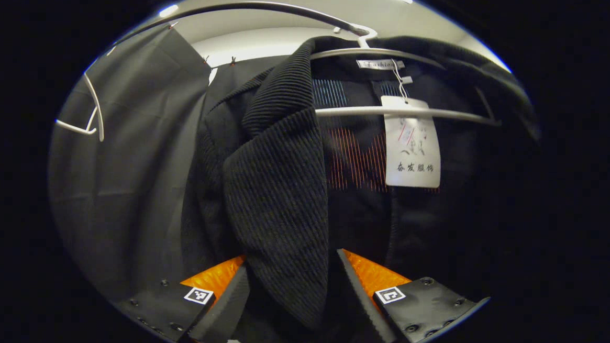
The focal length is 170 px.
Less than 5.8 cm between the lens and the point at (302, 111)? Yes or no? No
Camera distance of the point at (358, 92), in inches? Roughly 5.5 in
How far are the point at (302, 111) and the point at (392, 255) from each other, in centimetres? Roughly 14.4 cm
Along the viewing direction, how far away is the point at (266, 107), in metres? Roughly 0.108 m
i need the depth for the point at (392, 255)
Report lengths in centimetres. Roughly 10.9 cm
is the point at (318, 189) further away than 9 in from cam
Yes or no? No
